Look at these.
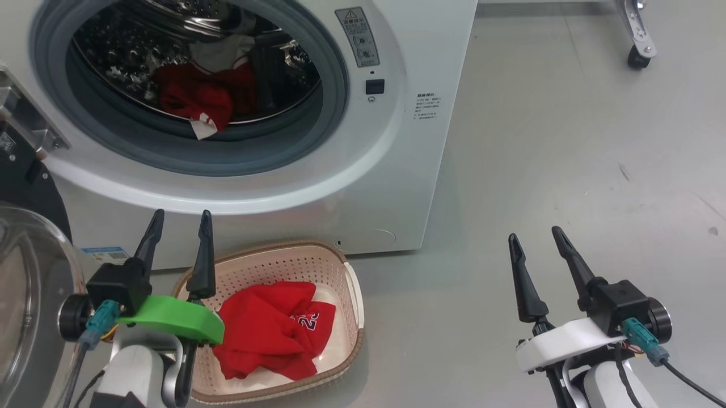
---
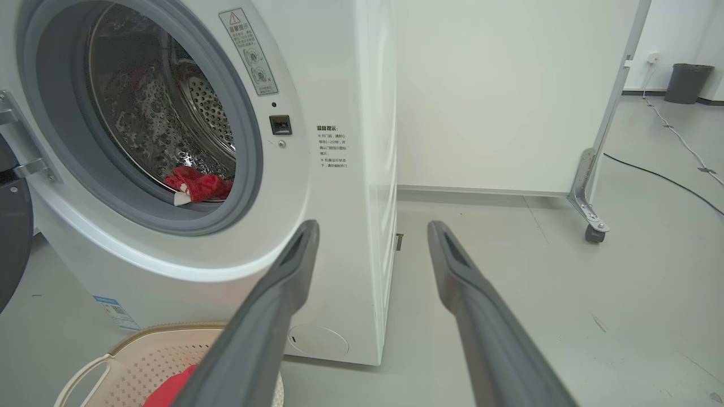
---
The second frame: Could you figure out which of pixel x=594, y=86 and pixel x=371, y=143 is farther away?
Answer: pixel x=594, y=86
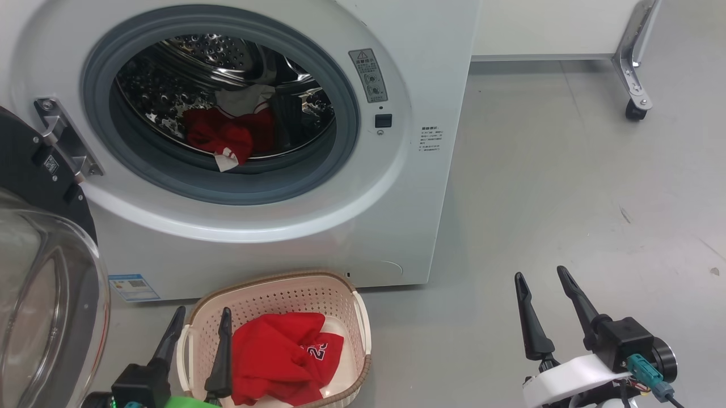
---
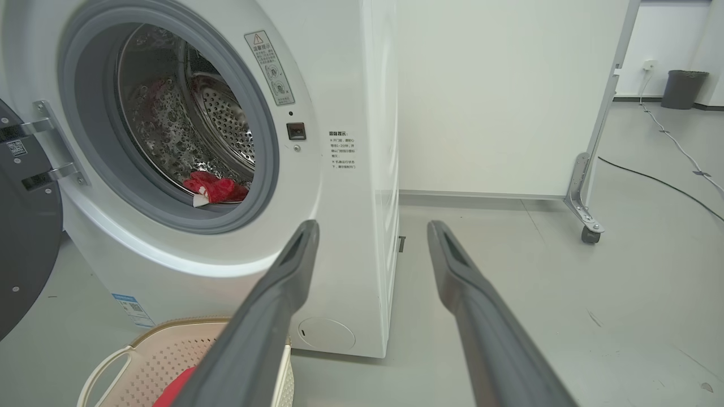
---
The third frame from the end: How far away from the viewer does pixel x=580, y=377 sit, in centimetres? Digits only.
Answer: 47.0
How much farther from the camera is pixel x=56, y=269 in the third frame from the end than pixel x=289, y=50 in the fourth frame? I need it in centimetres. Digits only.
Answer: 52.3
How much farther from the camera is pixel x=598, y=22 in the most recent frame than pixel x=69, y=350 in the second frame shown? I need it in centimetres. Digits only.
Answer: 8.4
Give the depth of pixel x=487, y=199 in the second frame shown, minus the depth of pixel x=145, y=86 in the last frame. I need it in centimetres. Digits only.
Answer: 46.3
